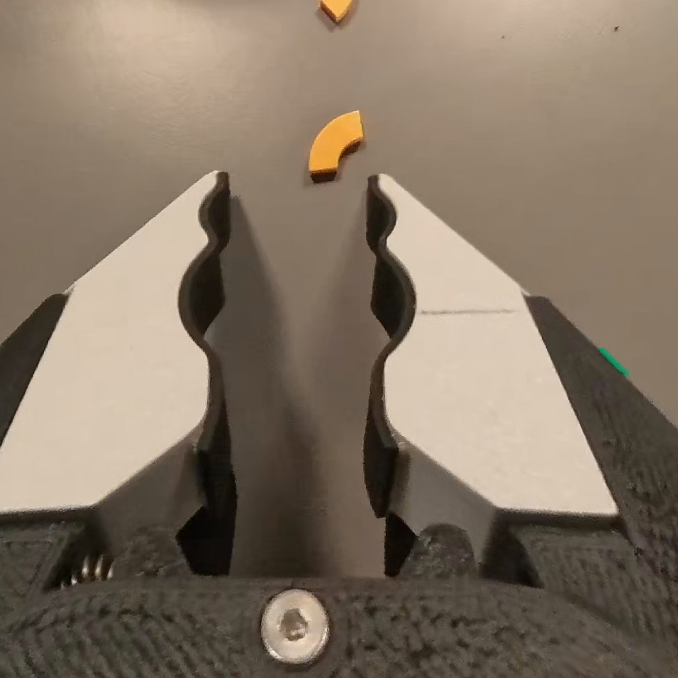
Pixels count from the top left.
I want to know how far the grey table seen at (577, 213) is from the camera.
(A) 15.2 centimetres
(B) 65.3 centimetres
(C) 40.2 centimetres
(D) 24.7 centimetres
A
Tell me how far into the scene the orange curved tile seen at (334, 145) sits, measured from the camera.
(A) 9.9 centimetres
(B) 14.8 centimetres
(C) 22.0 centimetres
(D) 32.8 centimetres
B
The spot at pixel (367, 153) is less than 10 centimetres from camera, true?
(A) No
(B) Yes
A
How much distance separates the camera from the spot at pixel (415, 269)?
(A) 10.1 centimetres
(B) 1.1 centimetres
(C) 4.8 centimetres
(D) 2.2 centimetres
A
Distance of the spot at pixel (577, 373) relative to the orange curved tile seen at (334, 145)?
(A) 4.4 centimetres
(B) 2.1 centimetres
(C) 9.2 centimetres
C
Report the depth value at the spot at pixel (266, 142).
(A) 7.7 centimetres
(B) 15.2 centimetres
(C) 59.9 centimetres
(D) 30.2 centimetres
B
